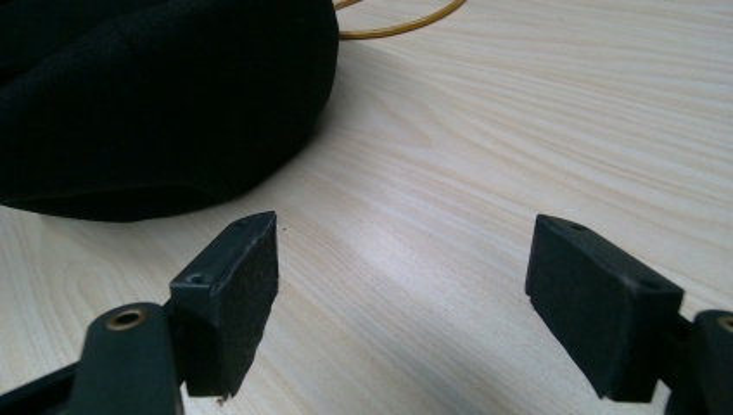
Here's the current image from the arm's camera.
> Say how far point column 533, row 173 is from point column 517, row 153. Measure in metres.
My estimate is 0.015 m.
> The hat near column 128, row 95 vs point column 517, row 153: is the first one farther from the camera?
No.
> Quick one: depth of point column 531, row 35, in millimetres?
Roughly 253 mm.
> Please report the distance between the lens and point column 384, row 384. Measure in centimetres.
Roughly 13.6 cm from the viewpoint.
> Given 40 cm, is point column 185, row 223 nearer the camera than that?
Yes.
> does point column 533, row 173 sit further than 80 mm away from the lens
Yes.
